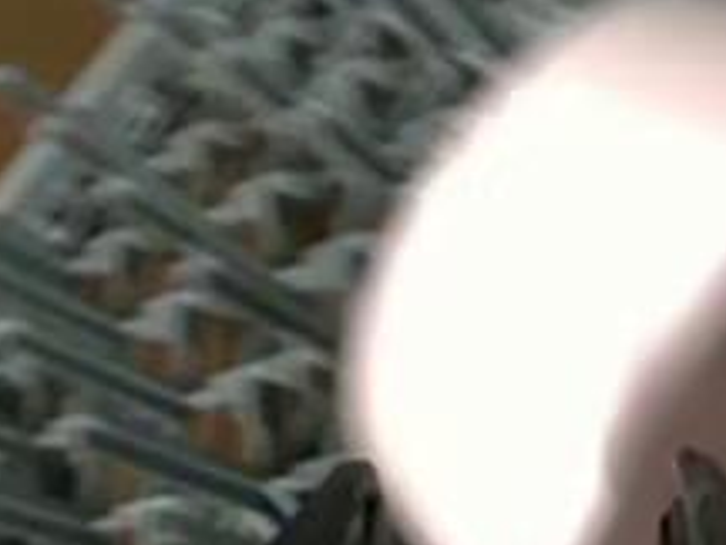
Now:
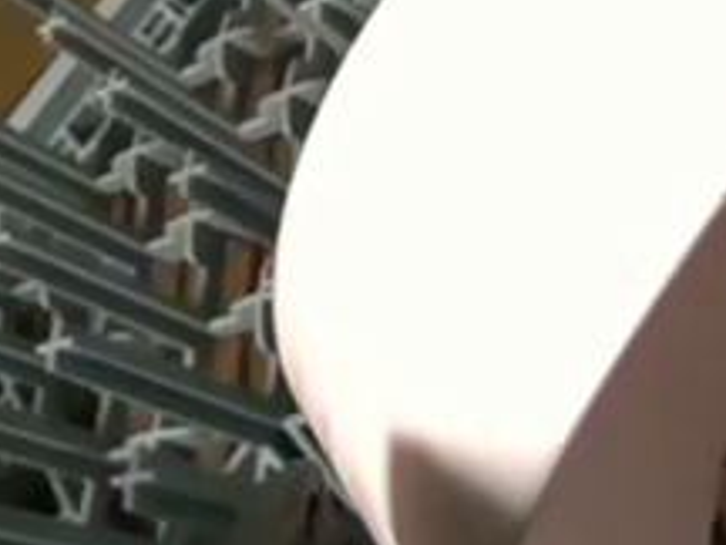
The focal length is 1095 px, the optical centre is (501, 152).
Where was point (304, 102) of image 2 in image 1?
[284, 195]
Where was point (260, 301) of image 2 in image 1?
[254, 373]
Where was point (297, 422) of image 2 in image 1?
[281, 485]
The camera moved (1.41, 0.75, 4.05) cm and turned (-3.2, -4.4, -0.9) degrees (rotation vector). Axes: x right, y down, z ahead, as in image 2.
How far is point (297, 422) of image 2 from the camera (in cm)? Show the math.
Same point in image 1: (281, 485)
Lens distortion: small
Without the rotation = (281, 485) rotated by (3.2, 4.4, 0.9) degrees = (365, 413)
Parallax in x = 365 - 297 = 68 px
Pixels from centre = 365 - 501 = -136 px
Depth = (focal length * move right - pixels from centre * move ahead) / parallax = (1095 * 1.41 - (-136) * 4.05) / 68 = (1543.95 - (-550.8)) / 68 = 2094.75 / 68 = 30.8 cm
